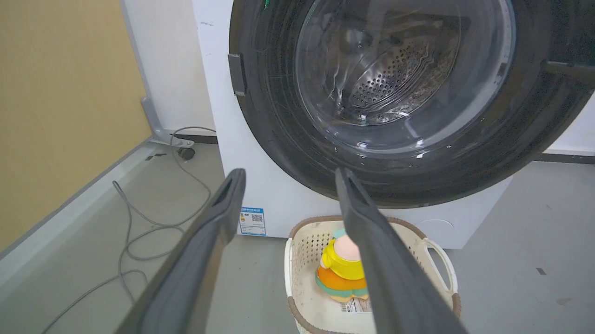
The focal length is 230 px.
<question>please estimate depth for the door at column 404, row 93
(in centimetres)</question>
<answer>approximately 43.5 centimetres</answer>
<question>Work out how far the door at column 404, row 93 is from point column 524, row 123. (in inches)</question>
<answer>approximately 7.6 inches</answer>
